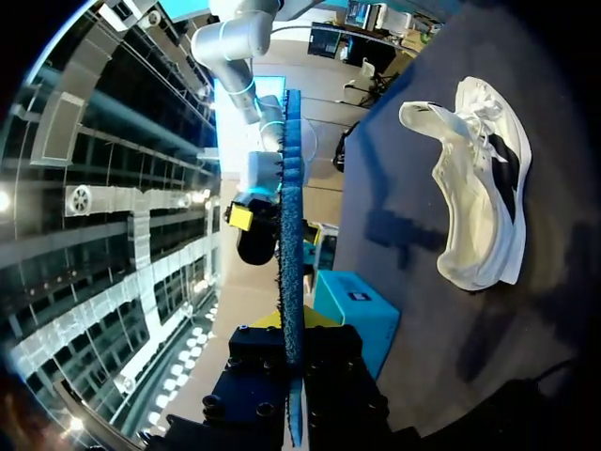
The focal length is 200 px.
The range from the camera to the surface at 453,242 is 6.9 in.
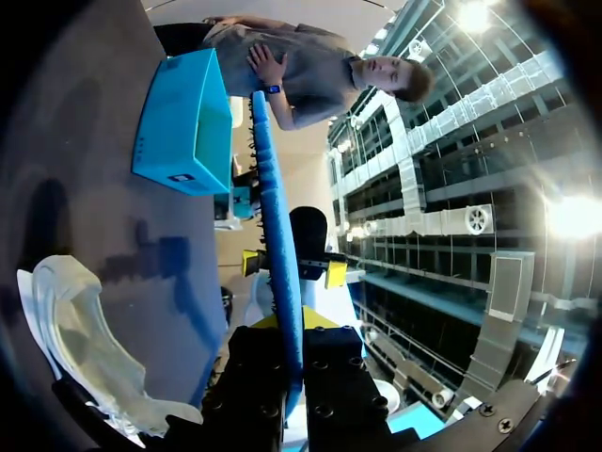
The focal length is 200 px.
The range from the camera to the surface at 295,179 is 101.2 in.
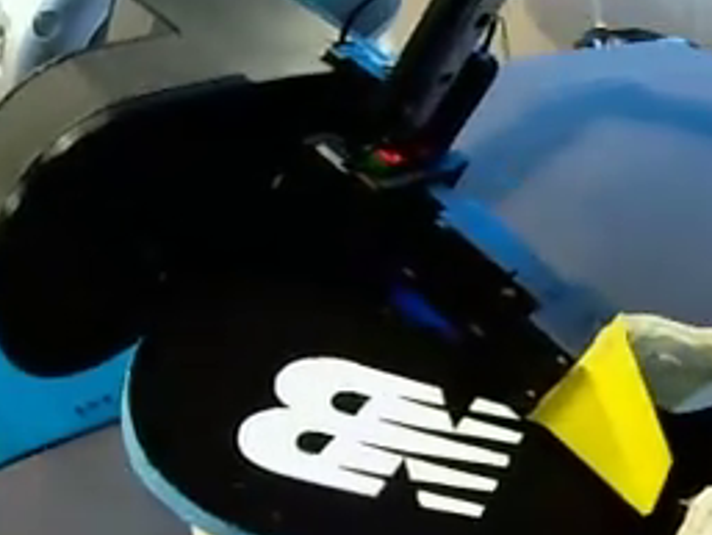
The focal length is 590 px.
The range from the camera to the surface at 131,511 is 11.9 in.
